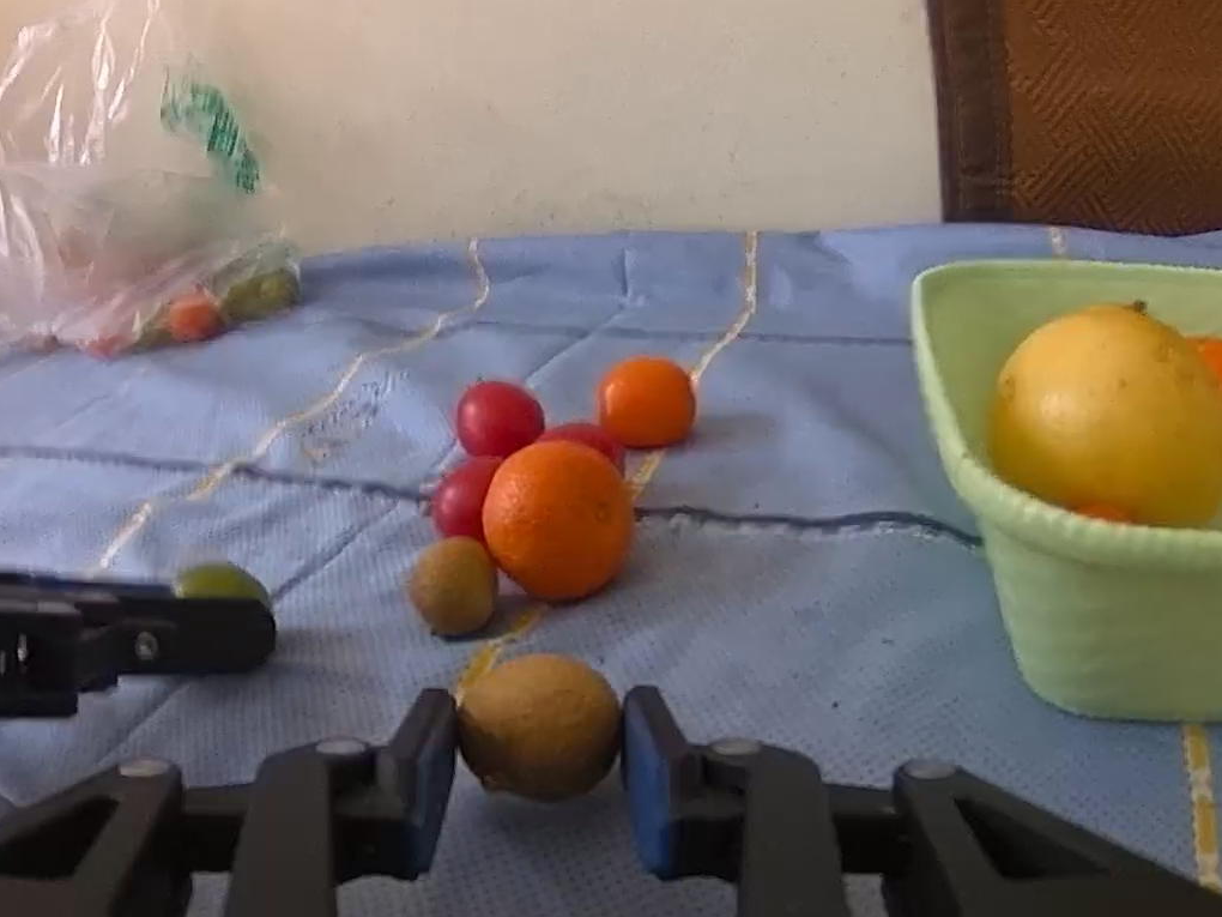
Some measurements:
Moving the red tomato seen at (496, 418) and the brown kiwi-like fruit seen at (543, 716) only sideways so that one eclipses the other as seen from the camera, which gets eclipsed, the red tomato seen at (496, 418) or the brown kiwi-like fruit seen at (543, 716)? the red tomato
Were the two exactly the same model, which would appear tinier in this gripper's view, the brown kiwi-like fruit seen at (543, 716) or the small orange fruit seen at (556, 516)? the small orange fruit
